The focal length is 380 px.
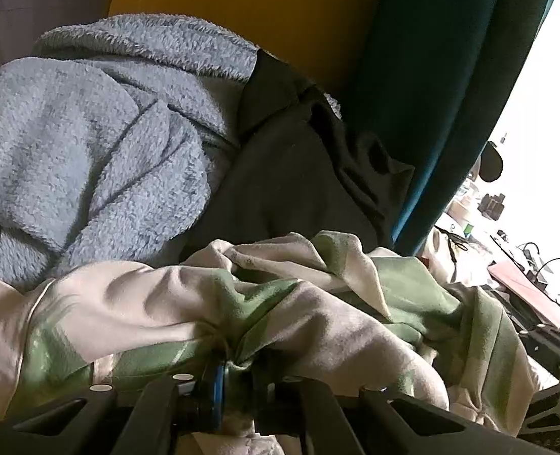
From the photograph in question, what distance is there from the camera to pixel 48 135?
0.644 ft

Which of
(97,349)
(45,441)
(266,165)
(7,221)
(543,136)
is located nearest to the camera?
(45,441)

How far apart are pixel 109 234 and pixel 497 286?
0.913m

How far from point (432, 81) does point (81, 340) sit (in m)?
0.330

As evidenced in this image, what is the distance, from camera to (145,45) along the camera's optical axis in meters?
0.259

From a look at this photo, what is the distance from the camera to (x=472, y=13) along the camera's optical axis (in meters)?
0.259

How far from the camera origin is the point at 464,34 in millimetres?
270

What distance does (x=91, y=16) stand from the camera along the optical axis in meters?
0.489

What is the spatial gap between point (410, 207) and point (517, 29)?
21.1 centimetres

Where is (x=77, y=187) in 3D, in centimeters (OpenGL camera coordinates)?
(-11.2, 2.5, -19.0)

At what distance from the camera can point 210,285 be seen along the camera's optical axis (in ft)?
0.462

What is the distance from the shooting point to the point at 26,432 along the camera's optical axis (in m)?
0.056

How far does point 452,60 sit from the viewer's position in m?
0.287

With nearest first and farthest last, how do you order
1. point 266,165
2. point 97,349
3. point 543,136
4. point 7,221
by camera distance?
point 97,349 → point 7,221 → point 266,165 → point 543,136

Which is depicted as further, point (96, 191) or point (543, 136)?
point (543, 136)

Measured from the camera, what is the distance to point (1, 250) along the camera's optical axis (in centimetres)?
16.7

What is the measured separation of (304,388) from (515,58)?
326 mm

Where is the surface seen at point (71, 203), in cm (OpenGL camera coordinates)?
(-11.2, 1.6, -18.5)

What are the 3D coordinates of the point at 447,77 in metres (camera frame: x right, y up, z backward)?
(0.151, 0.136, -0.296)

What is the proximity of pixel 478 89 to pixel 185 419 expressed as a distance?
33.9 cm

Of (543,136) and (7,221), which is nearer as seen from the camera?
(7,221)

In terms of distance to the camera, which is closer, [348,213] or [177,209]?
[177,209]

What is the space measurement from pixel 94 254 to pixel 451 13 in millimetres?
332
